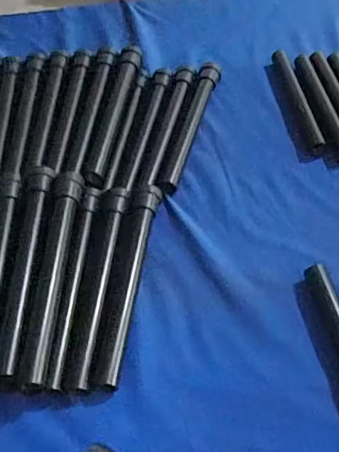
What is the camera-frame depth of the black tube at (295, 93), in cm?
71.4
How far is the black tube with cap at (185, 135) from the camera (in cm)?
68.7
